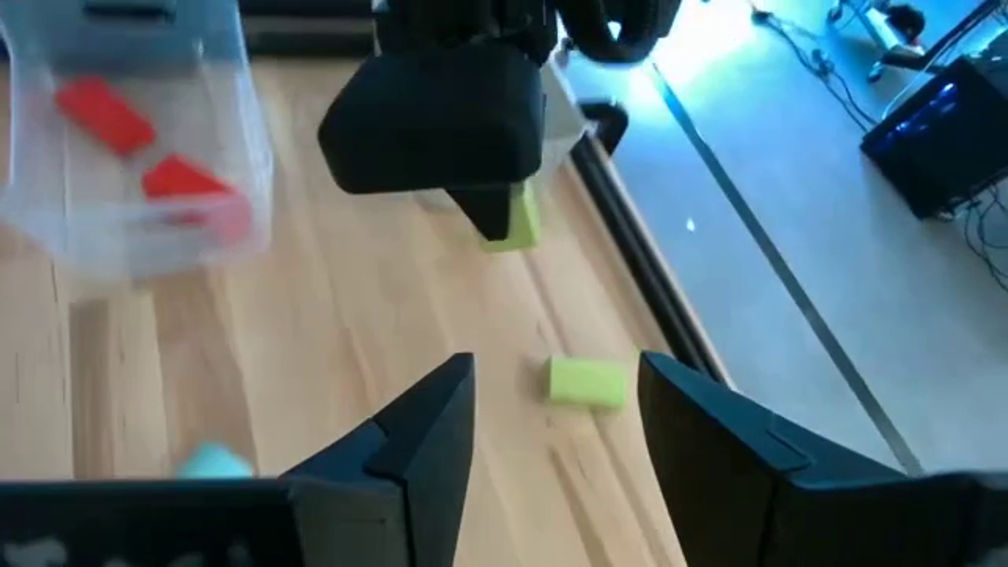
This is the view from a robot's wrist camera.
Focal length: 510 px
Operator: 80 millimeters of clearance, enough for the yellow-green bar?
Robot: yes
